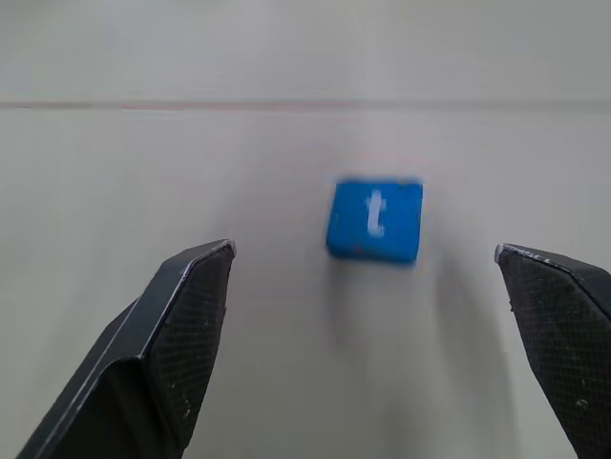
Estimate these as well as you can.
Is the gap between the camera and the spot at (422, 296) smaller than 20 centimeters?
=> yes
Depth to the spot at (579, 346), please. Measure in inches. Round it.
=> 3 inches
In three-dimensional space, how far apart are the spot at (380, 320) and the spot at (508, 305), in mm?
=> 39 millimeters
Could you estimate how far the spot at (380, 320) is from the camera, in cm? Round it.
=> 12 centimeters
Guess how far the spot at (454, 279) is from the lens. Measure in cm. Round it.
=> 12 centimeters
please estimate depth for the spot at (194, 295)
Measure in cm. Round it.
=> 7 centimeters
